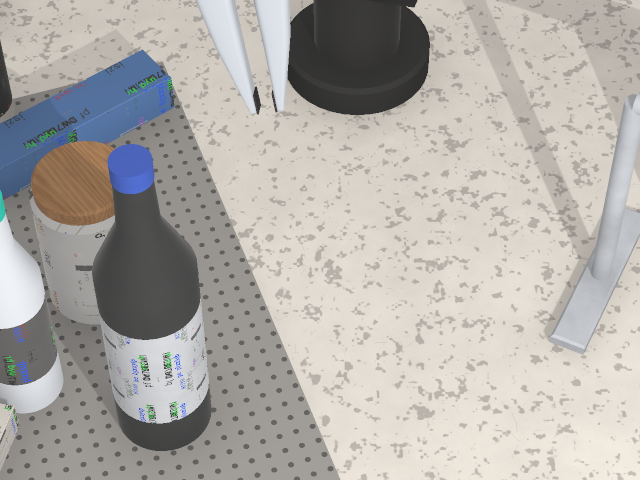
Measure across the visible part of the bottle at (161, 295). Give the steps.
Physical size ≈ 7.4 cm
Edge pixels: (97, 302), (199, 292)
Size in pixels = sqrt((199 - 97)^2 + (302 - 292)^2) = 102 px
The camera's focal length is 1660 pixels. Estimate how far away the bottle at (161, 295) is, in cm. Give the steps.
Depth = focal length * physical size / size in pixels = 1660 * 7.4 / 102 = 120.4 cm
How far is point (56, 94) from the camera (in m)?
1.509
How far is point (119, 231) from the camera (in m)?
1.147
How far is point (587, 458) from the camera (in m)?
1.311
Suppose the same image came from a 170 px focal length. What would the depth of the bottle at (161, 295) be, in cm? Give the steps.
Depth = focal length * physical size / size in pixels = 170 * 7.4 / 102 = 12.3 cm
